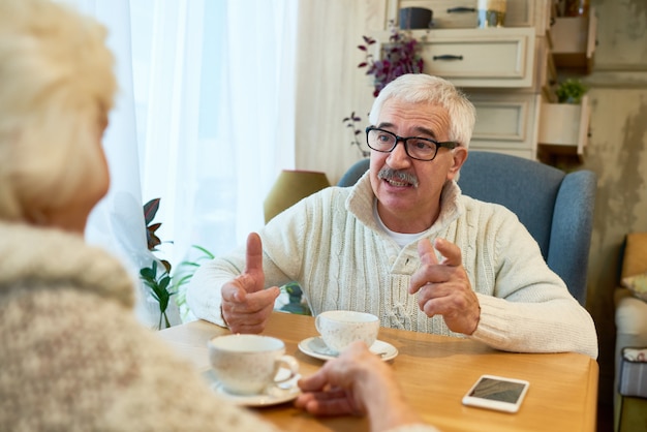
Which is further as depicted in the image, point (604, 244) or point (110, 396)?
point (604, 244)

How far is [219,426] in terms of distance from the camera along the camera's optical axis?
21.6 inches

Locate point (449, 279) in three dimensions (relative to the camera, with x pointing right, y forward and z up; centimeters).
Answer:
(24, 131, -12)

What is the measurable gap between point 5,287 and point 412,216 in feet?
4.40

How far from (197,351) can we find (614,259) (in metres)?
3.32

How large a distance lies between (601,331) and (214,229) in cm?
239

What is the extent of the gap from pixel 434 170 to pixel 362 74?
1.90 metres

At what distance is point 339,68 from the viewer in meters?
3.62

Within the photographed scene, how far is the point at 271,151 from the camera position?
336 centimetres

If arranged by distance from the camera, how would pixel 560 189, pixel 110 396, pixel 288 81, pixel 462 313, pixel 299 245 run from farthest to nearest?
1. pixel 288 81
2. pixel 560 189
3. pixel 299 245
4. pixel 462 313
5. pixel 110 396

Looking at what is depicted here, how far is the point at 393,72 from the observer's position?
10.4 feet

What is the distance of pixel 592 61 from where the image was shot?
3830mm

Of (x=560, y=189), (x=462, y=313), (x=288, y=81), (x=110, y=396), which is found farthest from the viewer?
(x=288, y=81)

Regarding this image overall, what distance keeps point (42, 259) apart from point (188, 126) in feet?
6.78

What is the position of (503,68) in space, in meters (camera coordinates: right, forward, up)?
(0.80, 3.03, 0.65)

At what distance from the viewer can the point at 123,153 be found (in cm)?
197

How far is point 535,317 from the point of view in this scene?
1356 mm

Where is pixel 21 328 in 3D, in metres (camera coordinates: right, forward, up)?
(-0.22, 0.50, -0.08)

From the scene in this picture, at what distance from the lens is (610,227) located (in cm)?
392

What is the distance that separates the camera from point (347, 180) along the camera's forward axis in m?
2.29

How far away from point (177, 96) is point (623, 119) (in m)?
2.64

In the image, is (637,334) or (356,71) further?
(356,71)

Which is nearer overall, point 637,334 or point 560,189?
point 560,189
